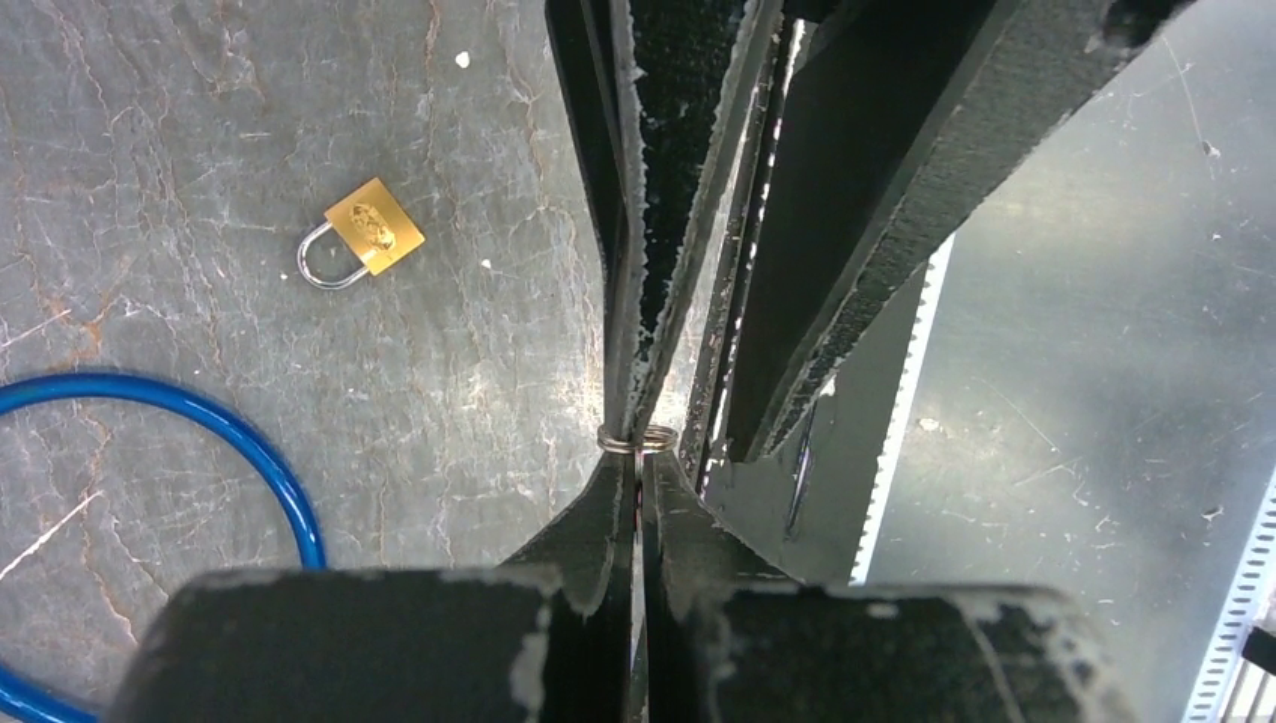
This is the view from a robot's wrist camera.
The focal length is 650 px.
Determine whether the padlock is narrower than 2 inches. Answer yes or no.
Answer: Yes.
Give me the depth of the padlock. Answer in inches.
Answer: 12 inches.
